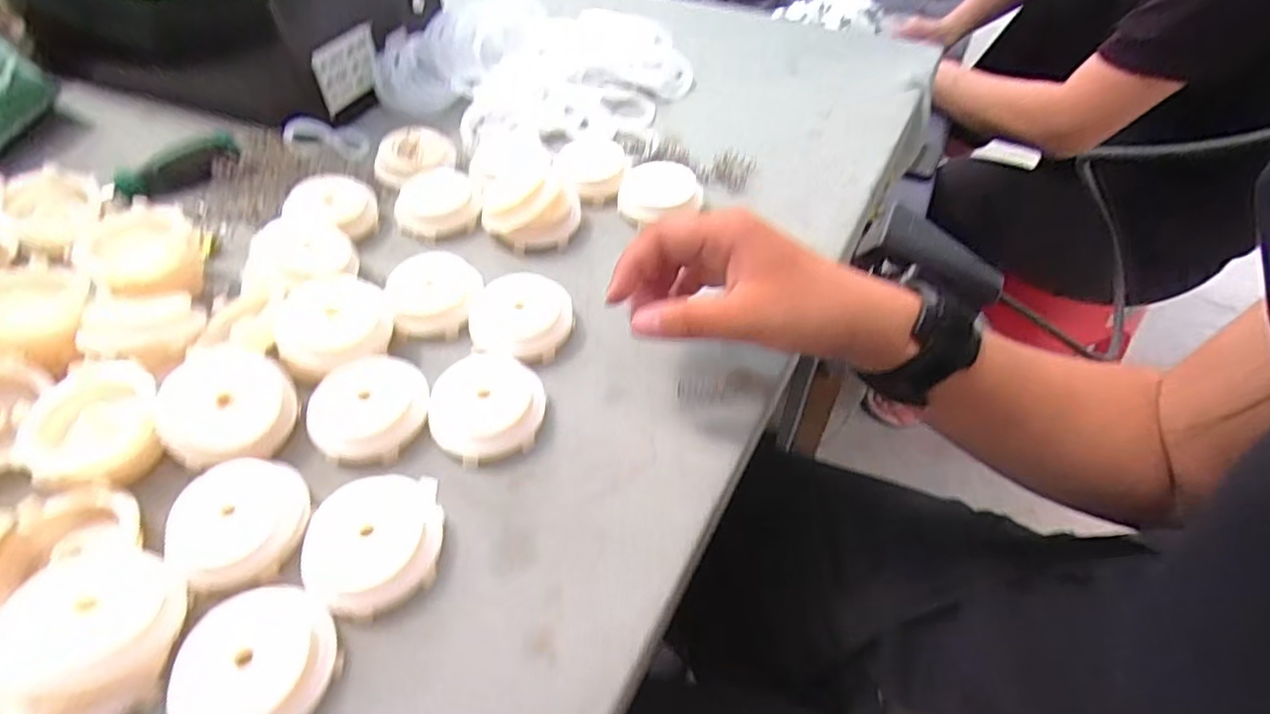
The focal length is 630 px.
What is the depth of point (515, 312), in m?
0.36
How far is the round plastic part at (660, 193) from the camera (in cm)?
45.0
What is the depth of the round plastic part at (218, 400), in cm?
31.4
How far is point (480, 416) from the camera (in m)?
0.33
